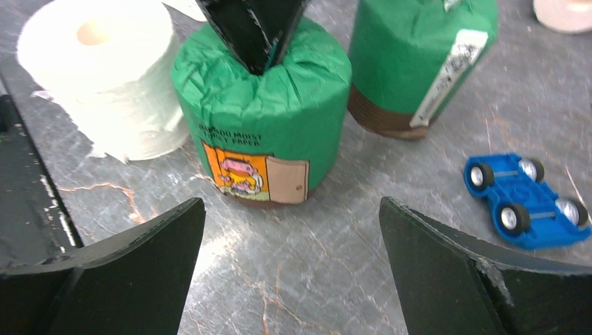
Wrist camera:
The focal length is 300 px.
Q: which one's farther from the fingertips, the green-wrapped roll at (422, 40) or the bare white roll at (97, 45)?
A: The bare white roll
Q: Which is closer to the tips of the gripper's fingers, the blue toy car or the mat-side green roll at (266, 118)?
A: The mat-side green roll
